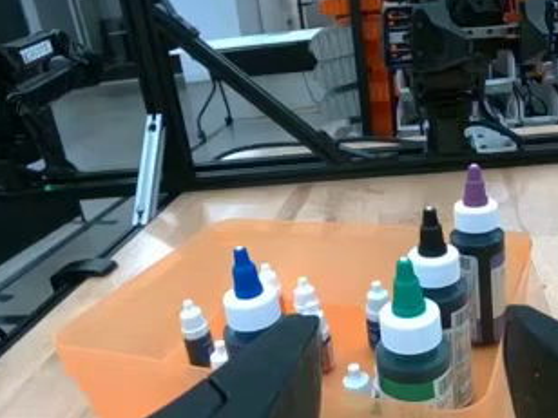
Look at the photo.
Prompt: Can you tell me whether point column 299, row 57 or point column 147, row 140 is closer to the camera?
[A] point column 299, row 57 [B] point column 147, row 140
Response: [B] point column 147, row 140

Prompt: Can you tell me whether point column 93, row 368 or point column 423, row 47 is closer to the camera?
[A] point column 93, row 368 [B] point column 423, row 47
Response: [A] point column 93, row 368

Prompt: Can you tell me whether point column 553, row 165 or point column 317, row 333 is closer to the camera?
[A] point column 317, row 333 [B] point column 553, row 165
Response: [A] point column 317, row 333

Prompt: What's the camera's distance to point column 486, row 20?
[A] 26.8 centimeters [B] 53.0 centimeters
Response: [B] 53.0 centimeters

